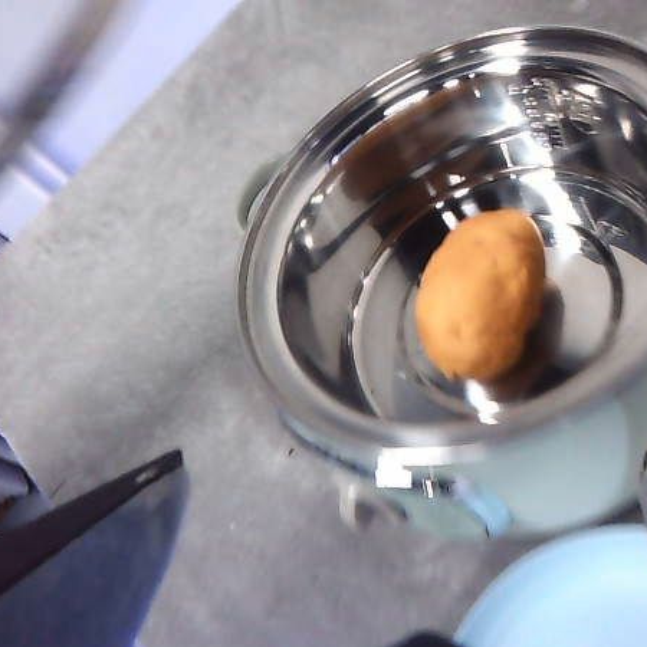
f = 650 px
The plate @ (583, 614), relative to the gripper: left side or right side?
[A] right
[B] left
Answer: [A] right
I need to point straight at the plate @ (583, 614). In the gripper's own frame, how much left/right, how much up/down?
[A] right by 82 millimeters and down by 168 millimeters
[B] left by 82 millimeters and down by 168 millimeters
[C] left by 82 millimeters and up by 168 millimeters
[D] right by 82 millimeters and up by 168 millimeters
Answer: [A] right by 82 millimeters and down by 168 millimeters
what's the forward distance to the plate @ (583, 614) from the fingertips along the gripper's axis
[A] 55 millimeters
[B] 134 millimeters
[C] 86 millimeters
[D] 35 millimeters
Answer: [B] 134 millimeters
